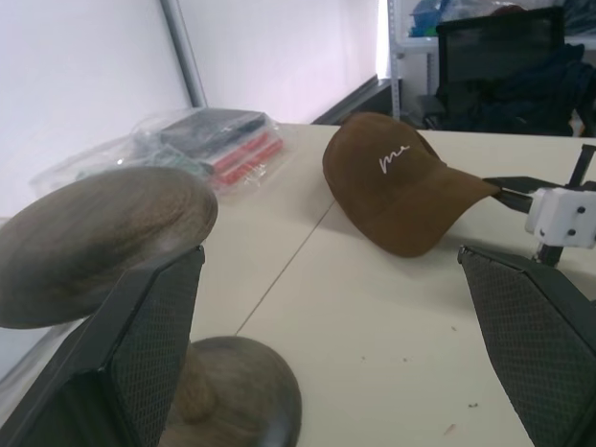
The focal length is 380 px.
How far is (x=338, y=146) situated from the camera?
487 mm

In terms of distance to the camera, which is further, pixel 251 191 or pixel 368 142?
pixel 251 191

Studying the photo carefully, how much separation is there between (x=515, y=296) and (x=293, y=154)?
61.3cm

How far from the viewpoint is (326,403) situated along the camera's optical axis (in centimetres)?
29.7

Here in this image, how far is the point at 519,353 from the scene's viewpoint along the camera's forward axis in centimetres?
7.6

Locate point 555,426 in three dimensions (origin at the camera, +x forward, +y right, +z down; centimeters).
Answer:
(6.6, 4.6, 3.6)

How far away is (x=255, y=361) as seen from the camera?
12.65 inches

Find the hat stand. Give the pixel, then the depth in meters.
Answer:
(97, 242), 0.156 meters

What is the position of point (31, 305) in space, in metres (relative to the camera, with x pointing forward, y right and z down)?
(0.144, -0.103, 0.032)

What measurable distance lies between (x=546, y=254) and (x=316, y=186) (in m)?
0.328

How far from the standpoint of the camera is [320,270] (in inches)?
16.61

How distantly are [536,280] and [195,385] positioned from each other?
250 mm

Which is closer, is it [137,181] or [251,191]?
[137,181]

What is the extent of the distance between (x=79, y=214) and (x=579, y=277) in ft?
1.367

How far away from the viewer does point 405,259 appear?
415 mm

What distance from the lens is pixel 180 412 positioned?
279 millimetres

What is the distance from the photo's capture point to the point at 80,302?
144 millimetres

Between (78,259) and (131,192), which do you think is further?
(131,192)
